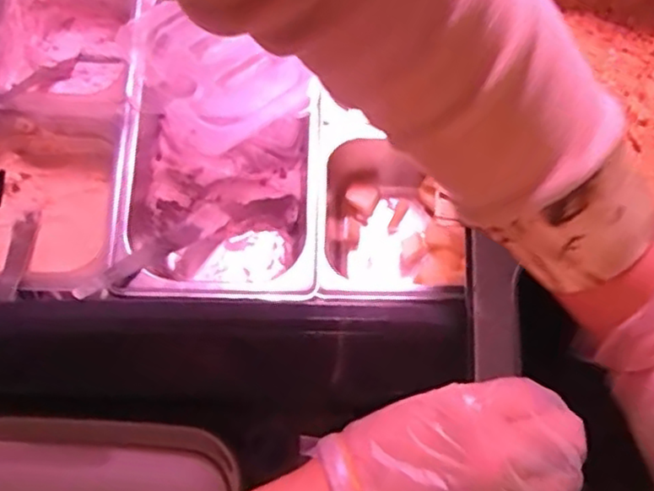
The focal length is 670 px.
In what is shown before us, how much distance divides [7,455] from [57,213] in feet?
1.090

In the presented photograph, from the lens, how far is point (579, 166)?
0.892ft

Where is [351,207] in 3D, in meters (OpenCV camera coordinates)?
(0.026, -0.039, 0.690)

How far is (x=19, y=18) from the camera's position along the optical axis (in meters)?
0.708

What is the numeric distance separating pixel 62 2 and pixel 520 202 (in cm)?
62.9

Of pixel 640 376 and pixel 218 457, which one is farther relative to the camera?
pixel 218 457

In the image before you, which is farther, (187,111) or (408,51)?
(187,111)

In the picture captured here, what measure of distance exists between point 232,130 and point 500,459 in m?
0.419

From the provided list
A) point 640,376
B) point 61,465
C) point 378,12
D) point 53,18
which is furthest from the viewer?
point 53,18

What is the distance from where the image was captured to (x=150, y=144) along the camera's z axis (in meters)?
0.676

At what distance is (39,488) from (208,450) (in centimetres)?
9.6

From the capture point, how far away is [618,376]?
1.057 feet

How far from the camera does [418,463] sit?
0.916ft

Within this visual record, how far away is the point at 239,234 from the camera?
0.699 m

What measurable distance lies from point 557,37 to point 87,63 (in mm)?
620

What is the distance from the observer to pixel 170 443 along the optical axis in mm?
417

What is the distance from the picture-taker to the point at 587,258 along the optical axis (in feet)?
0.948

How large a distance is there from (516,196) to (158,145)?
0.474 metres

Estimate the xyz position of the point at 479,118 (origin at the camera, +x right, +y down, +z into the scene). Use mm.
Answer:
(64, -53, 280)

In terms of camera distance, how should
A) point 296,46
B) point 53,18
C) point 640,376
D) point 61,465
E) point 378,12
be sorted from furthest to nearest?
1. point 53,18
2. point 61,465
3. point 640,376
4. point 296,46
5. point 378,12

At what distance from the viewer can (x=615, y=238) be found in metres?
0.287

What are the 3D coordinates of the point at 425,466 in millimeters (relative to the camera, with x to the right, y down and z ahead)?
(41, 93, 278)
